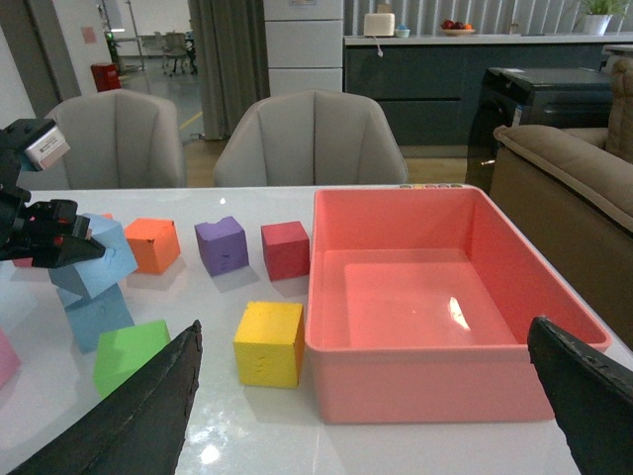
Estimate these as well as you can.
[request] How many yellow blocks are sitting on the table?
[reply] Just one
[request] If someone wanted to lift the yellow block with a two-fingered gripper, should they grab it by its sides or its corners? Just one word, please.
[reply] Sides
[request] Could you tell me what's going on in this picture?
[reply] A robot gripper on the left holds a light blue block over a white table with other colourful blocks and an empty pinkish-red bin, with chairs and a kitchen area behind.
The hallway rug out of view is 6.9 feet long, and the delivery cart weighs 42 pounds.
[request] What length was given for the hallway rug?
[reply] The hallway rug is 6.9 feet long.
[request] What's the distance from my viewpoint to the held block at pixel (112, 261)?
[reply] roughly 42.8 centimetres
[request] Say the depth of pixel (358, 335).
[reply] roughly 47.1 centimetres
